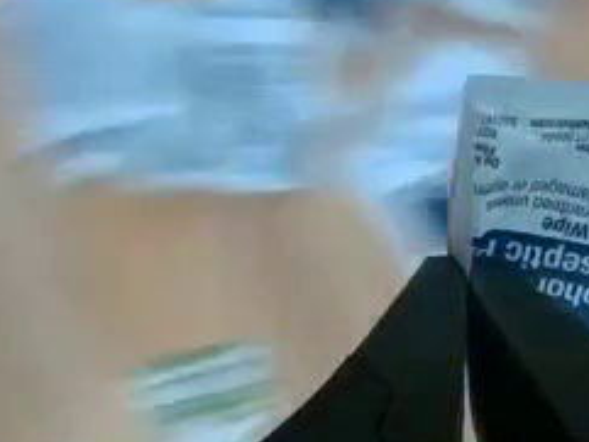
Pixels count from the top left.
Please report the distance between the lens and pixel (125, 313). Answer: 0.276 m
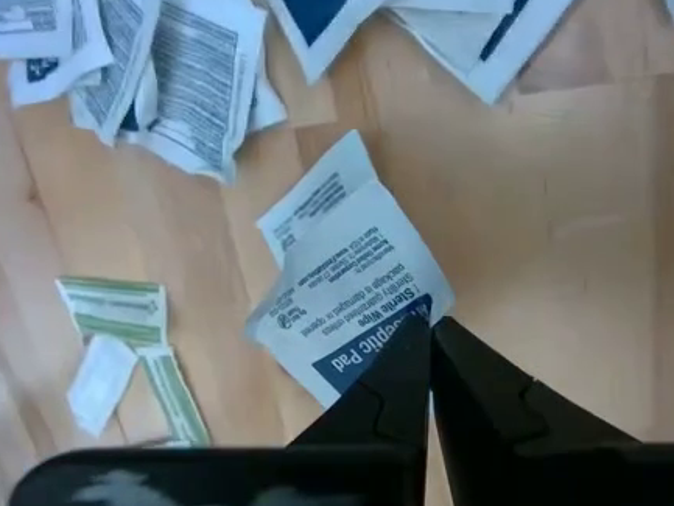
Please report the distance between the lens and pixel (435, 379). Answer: 0.089 m
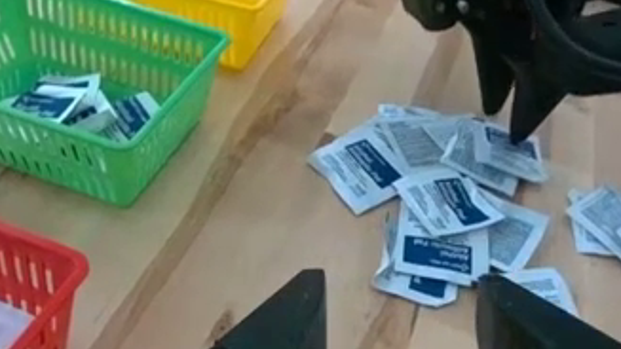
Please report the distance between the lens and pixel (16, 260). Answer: 0.248 m
